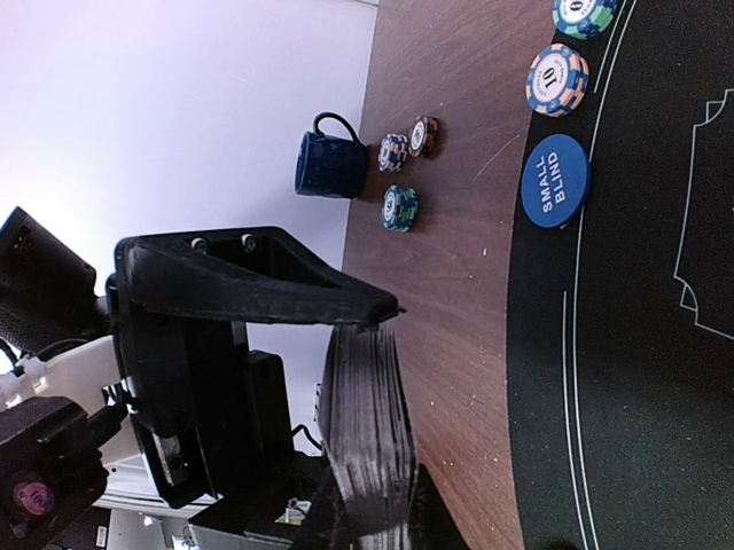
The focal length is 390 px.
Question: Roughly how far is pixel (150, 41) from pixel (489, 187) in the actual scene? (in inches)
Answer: About 24.3 in

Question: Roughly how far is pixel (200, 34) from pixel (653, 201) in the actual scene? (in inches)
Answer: About 26.8 in

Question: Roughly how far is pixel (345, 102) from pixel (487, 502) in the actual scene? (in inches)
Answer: About 23.8 in

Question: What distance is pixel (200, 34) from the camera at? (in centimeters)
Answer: About 52.9 cm

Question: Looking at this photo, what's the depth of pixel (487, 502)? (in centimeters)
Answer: About 20.5 cm

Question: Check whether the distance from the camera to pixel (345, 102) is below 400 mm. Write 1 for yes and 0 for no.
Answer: 0

